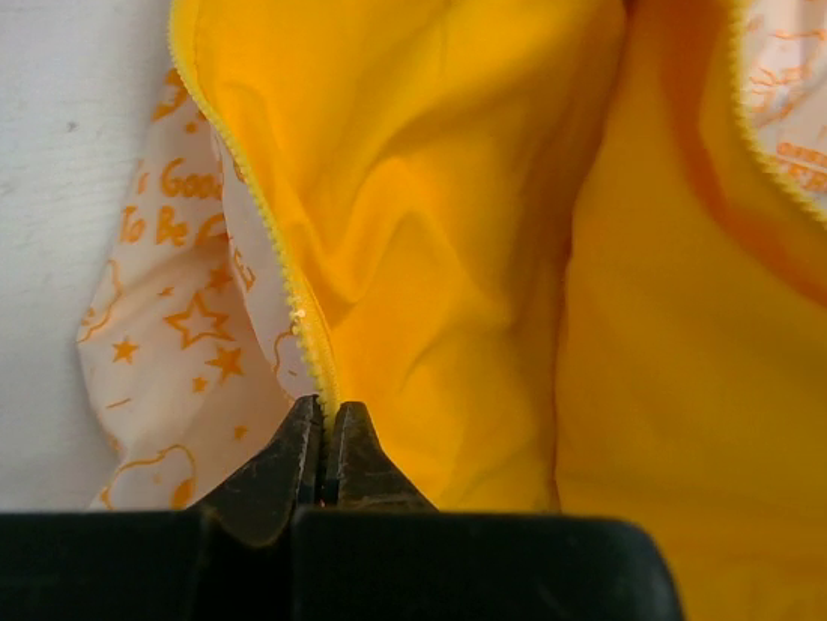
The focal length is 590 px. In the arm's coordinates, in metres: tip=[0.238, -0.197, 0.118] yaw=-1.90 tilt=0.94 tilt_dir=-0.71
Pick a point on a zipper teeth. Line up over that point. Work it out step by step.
Zipper teeth: pixel (733, 33)
Where the gripper would land: (255, 387)
Error right in the image ≈ 0.115 m
Error up in the image ≈ 0.108 m
Image right, in the arm's axes = (cos(yaw), sin(yaw)) = (cos(-1.90), sin(-1.90)) = (-0.323, -0.946)
Image up, in the arm's axes = (-sin(yaw), cos(yaw)) = (0.946, -0.323)
Move = error right · image right + error up · image up = 0.115 · (-0.323, -0.946) + 0.108 · (0.946, -0.323) = (0.065, -0.144) m
Target = tip + move = (0.238, -0.197) + (0.065, -0.144) = (0.303, -0.341) m
Distance to move = √(0.065² + (-0.144)²) = 0.158 m
Lined up before the move (within 0.02 m)? 0.158 ≥ 0.02, so no
